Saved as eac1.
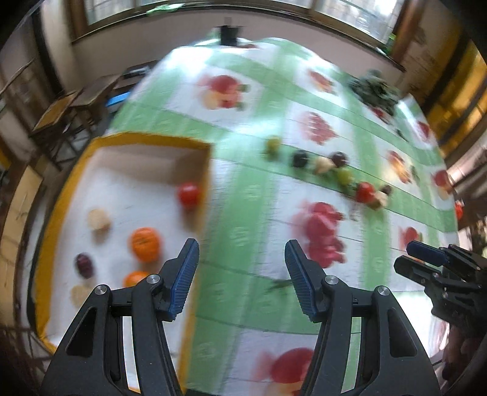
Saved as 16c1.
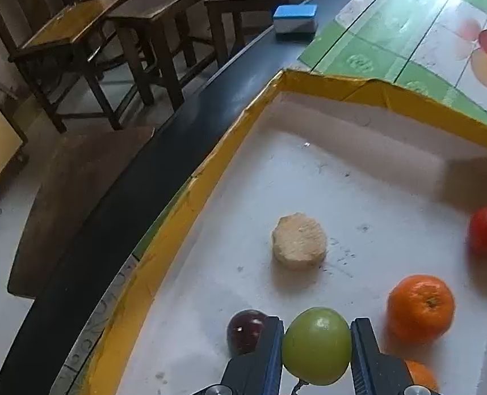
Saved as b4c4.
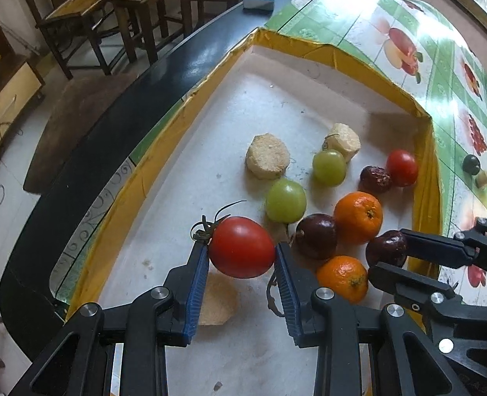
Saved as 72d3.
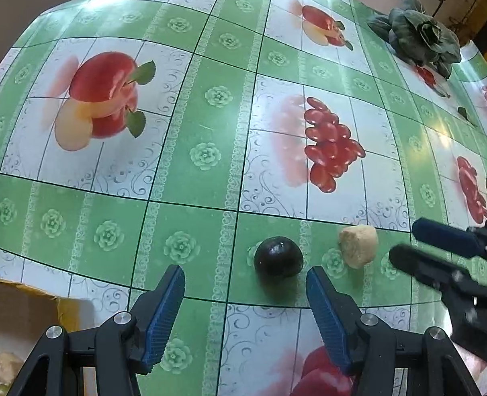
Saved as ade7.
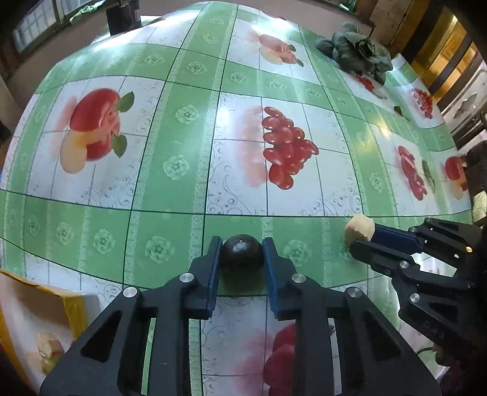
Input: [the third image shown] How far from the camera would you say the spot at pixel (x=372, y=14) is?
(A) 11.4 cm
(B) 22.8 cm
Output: B
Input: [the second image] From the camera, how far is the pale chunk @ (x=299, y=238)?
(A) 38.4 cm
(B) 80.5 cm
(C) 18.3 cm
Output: C
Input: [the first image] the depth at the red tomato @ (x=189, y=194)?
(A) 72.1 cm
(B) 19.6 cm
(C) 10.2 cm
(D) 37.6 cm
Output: B
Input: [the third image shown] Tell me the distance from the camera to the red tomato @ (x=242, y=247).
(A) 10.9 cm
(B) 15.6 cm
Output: A
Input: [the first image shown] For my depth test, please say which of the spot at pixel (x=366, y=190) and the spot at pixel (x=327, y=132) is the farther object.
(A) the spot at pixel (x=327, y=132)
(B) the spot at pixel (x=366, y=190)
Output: A
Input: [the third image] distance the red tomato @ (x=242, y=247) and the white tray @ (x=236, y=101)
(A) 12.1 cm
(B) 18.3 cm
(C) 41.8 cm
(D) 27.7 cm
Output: A
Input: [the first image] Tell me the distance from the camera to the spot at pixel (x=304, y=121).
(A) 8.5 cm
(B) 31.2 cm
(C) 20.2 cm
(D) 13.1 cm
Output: B
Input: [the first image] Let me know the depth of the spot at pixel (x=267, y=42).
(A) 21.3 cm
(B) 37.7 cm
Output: B
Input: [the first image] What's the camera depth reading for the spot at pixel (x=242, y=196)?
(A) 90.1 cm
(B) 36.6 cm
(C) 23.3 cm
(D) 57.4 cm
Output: C
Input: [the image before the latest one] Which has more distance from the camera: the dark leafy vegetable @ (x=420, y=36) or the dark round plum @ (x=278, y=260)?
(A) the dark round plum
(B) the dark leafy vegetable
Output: B
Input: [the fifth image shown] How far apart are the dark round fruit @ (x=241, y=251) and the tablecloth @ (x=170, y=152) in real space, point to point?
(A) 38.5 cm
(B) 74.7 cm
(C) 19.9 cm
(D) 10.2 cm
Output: D
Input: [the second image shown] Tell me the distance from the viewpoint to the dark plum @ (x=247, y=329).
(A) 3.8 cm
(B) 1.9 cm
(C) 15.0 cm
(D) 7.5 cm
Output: C
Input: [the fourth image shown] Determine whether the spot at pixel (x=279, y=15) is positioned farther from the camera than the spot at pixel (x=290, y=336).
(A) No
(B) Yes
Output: B
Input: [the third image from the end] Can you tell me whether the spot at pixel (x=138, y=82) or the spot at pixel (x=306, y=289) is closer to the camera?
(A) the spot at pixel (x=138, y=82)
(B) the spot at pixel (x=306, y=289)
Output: B
